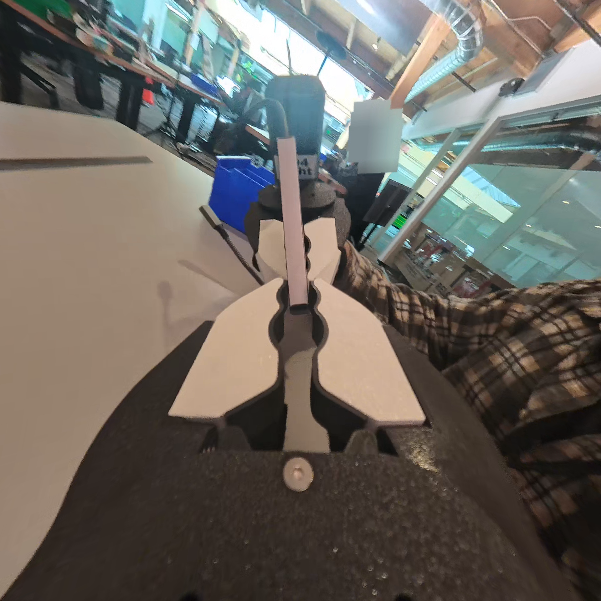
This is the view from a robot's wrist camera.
[request] What's the distance to the surface at (275, 333) from the camera position? Reply in plain English.
[reply] Roughly 0.09 m from the viewpoint.
[request] How far back from the lens is the surface at (191, 47)? Reply in plain English.
[reply] I'd estimate 3.97 m.
[request] Now determine: the surface at (325, 303) or the surface at (585, 174), which is farther from the camera? Reply in plain English.
[reply] The surface at (585, 174), I'd say.
[request] What depth does the camera see the surface at (581, 265) at? Reply in plain English.
[reply] 2.26 m or so.
[request] What's the camera's distance to the surface at (595, 244)? Reply in plain English.
[reply] I'd say 2.23 m.
[request] I'd like to know the distance between the surface at (450, 195) and the surface at (585, 174). Reply in plain English.
[reply] Just about 1.48 m.
[request] In this picture, how far from the camera is the surface at (450, 195)? Reply in plain English.
[reply] About 3.83 m from the camera.
